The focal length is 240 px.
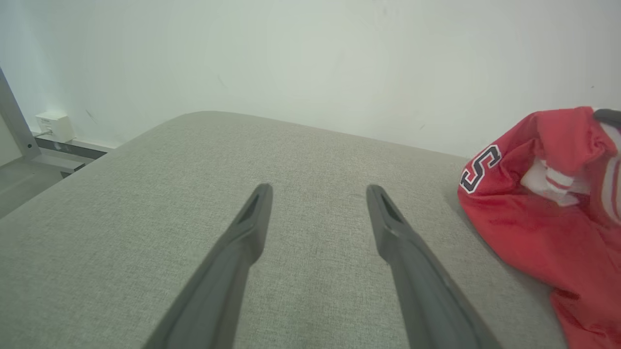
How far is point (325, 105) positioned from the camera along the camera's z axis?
2.108 ft

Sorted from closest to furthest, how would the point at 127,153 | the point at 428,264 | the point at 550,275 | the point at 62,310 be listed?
the point at 428,264 < the point at 62,310 < the point at 550,275 < the point at 127,153

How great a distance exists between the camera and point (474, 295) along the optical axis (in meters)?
0.21

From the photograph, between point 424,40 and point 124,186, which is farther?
point 424,40

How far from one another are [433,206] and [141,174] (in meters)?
0.37

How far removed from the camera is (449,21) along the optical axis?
0.52 m

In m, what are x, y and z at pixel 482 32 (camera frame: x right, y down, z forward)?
(0.403, -0.360, 0.525)

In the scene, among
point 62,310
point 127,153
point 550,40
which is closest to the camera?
point 62,310

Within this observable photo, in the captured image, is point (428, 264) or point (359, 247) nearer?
point (428, 264)

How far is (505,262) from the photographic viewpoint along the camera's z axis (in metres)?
0.24

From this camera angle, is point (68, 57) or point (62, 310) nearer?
point (62, 310)

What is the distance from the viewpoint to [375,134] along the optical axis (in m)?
0.67

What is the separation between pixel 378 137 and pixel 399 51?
0.22 metres

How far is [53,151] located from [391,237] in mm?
1106

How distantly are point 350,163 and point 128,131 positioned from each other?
763mm

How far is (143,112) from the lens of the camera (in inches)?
27.50

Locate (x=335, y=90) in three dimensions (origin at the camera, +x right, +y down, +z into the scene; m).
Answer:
(0.067, -0.253, 0.621)

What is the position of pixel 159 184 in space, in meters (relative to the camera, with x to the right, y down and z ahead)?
(-0.176, -0.001, 0.270)

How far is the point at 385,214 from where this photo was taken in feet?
0.28

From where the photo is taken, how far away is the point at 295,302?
18.7 centimetres

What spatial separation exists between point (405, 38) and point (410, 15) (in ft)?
0.16

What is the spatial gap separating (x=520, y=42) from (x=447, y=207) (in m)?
0.54

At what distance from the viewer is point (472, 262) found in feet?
0.77
